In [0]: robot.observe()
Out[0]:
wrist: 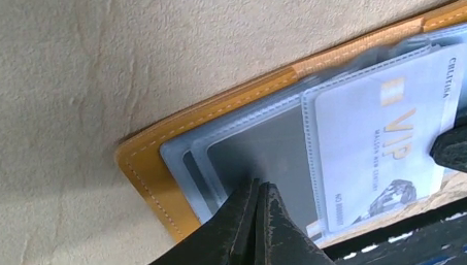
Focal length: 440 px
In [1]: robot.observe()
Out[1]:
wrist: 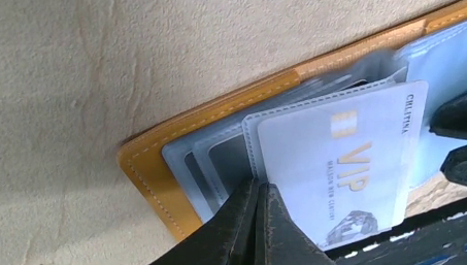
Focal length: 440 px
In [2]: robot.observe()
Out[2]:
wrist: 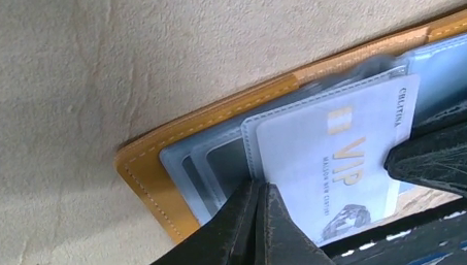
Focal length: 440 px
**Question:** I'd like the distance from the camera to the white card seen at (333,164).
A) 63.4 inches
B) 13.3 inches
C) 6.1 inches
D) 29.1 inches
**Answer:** C

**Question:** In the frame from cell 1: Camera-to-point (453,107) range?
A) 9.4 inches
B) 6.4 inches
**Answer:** B

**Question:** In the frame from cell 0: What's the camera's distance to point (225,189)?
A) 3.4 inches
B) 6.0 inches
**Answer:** B

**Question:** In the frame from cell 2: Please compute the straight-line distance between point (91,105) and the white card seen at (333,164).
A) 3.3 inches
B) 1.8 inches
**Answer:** A

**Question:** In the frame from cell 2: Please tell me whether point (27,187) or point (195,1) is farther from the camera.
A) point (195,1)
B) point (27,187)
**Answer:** B

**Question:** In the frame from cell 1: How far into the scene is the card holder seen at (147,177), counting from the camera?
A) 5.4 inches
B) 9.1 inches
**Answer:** A

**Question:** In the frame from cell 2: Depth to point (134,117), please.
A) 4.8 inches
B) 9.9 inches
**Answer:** A

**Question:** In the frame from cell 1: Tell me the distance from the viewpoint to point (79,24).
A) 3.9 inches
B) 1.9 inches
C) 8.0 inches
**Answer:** A

